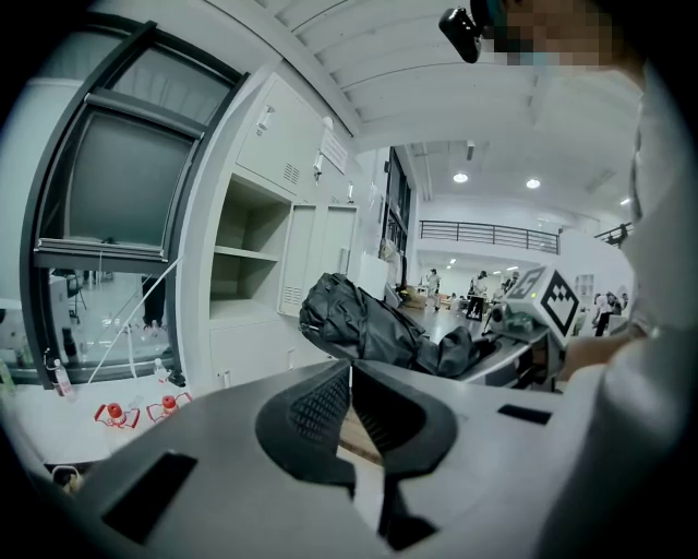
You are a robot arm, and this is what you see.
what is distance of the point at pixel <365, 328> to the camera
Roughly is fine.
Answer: about 149 mm
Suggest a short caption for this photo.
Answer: Gripper's view of a busy white workspace
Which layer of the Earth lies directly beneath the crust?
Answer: The mantle
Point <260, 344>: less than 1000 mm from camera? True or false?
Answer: true
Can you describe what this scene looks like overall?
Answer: This is a wide fisheye view of a bright, white indoor space with a high ceiling and a railing in the background. A pale cabinet with an open door stands beside a dark-framed window on the left, and a black bag-like item lies near the middle. A black gripper fills the bottom, and a person is partly visible on the right.
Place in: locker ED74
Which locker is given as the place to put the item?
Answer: It should go in locker ED74.
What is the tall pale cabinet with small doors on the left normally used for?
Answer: It is normally used for storing belongings or supplies behind closed doors.
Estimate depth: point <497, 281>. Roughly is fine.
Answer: about 4815 mm
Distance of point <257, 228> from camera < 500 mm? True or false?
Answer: false
